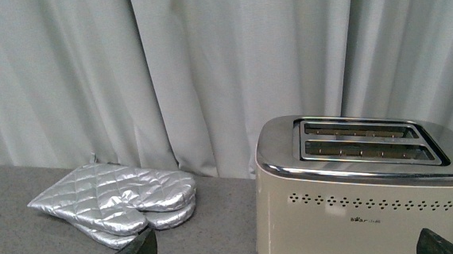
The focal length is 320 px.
Query: What's the remaining forward stroke to the toaster? A rough figure will do.
Result: 190mm
Query: To center the gripper on the toaster, go left or right?
Result: right
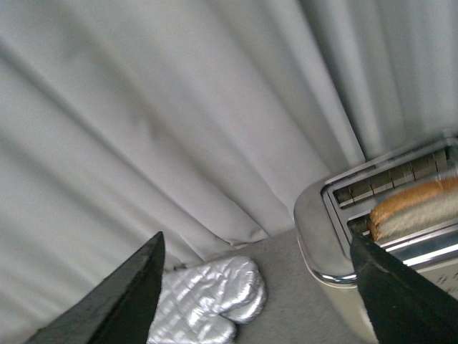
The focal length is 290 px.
Query: What's the remaining forward stroke to the toaster at (315,232)? A rough figure will do.
Result: 176mm
Query: To center the gripper on the toaster at (315,232), go left or right?
Result: right
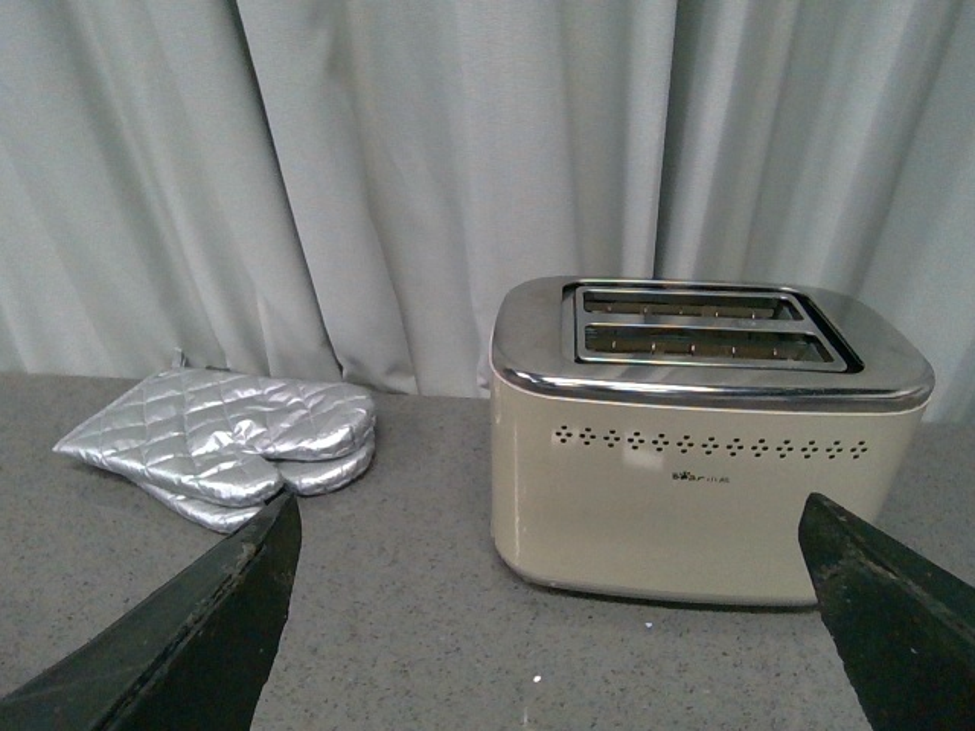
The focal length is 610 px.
Query: What's the remaining forward stroke to the beige toaster? A rough figure will do.
Result: 190mm
Query: To center the gripper on the beige toaster, go left or right?
Result: right
